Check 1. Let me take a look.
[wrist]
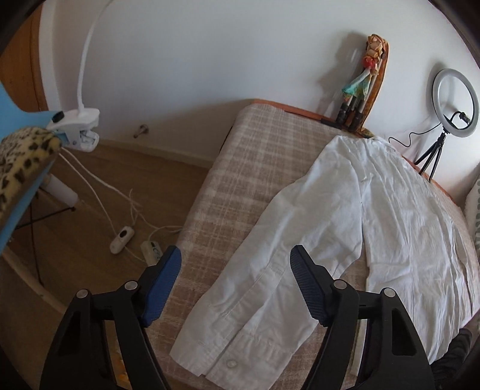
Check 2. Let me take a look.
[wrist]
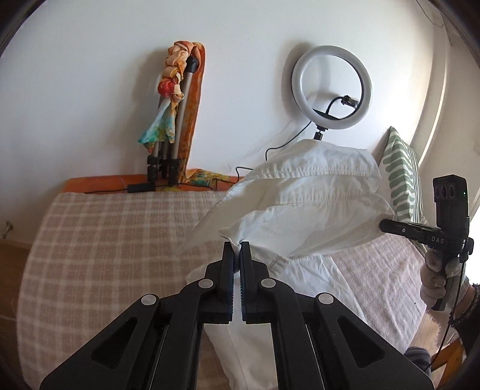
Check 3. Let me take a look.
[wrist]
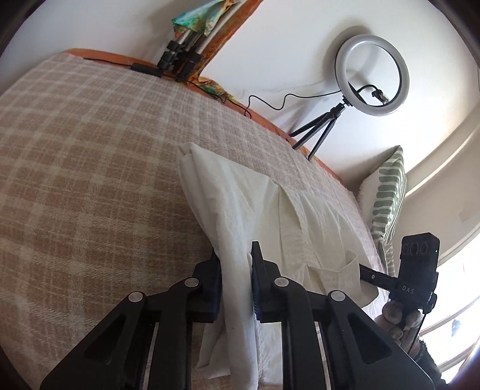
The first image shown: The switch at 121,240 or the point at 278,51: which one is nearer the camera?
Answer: The point at 278,51.
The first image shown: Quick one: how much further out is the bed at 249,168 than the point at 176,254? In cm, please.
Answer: 15.2 cm.
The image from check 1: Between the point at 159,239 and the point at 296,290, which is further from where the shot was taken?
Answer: The point at 159,239.
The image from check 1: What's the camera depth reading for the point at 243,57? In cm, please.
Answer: 41.1 cm.
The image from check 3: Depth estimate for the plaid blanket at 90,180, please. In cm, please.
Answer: 11.6 cm.
